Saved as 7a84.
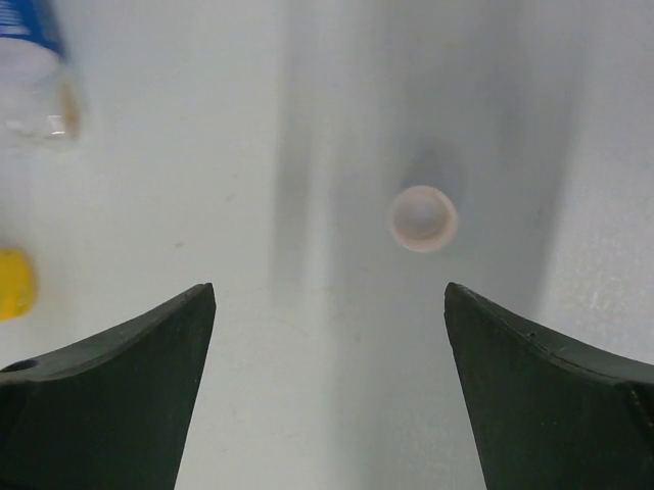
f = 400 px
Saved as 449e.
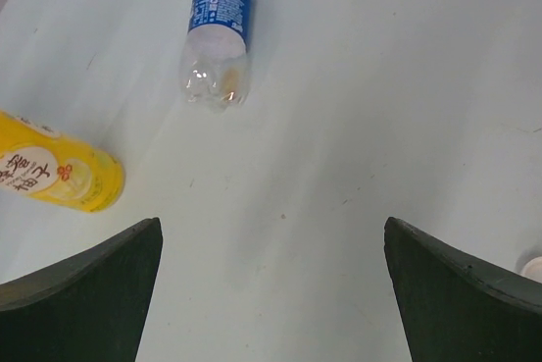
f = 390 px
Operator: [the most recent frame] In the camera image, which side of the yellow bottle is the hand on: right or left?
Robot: right
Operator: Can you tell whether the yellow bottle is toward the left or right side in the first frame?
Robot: left
